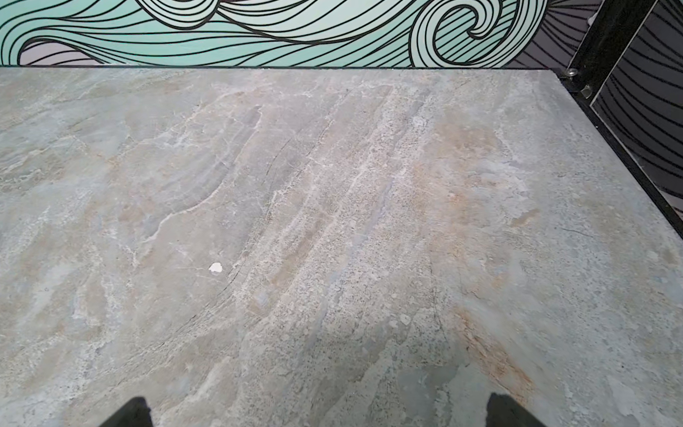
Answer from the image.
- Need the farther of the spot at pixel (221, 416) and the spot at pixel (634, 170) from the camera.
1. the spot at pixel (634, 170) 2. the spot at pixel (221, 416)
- 1
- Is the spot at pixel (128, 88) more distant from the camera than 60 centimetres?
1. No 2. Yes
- 1
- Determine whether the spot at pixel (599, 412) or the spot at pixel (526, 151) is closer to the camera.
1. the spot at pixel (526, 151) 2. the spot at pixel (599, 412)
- 2
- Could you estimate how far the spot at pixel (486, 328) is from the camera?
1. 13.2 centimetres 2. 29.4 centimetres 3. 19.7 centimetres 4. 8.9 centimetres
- 3
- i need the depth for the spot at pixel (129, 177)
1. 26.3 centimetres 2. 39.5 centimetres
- 1
